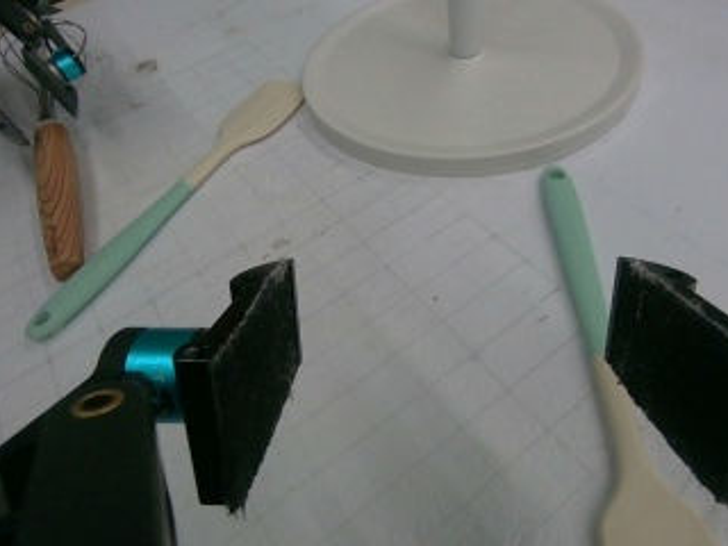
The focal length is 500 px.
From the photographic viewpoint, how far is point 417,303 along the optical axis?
0.206 metres

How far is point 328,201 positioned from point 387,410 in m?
0.118

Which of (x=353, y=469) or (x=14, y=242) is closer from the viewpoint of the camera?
(x=353, y=469)

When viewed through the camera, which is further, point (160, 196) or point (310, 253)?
point (160, 196)

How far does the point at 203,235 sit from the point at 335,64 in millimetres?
145

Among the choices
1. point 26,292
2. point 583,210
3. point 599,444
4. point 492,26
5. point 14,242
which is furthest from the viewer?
point 492,26

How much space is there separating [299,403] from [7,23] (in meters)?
0.279

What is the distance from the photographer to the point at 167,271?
0.246 metres

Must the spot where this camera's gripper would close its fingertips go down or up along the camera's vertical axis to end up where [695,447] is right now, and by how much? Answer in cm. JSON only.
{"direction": "down", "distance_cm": 1.9}

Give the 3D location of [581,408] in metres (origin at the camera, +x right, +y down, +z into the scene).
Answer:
(0.075, 0.047, 0.165)

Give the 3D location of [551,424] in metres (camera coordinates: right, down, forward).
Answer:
(0.064, 0.052, 0.164)

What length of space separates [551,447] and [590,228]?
102 millimetres

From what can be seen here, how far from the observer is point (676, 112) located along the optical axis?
24.9cm

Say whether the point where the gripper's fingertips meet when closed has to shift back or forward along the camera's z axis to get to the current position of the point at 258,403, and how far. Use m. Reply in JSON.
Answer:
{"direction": "back", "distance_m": 0.028}

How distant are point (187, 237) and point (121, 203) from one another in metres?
0.058

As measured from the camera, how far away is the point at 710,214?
0.205m

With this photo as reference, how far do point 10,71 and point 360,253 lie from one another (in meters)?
0.381

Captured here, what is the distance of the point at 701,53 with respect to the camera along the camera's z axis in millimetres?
278

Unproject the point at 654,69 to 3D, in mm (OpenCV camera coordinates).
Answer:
(171, -120, 277)

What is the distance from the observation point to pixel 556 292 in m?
0.196

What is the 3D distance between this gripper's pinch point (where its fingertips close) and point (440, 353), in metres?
0.082

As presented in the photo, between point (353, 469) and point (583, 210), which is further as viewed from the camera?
point (583, 210)

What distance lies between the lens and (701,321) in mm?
71

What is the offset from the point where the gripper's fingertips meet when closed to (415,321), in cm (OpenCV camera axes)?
(0.3, 1.2, 8.9)

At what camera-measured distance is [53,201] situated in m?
0.268

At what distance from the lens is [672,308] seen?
78 millimetres

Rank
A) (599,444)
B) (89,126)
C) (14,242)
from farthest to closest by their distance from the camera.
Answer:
(89,126), (14,242), (599,444)
